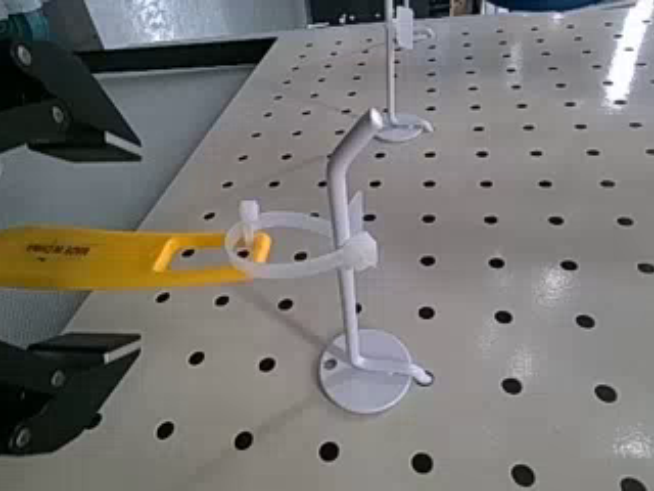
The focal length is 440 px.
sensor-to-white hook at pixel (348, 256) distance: 10.8 centimeters.
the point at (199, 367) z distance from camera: 16.9 centimeters.
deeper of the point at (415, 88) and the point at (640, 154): The point at (415, 88).
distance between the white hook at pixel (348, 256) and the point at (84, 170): 32.5 centimeters.
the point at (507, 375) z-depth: 15.1 centimeters.
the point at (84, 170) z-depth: 35.6 centimeters.
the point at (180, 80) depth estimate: 48.0 centimeters.
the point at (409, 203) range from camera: 22.6 centimeters.
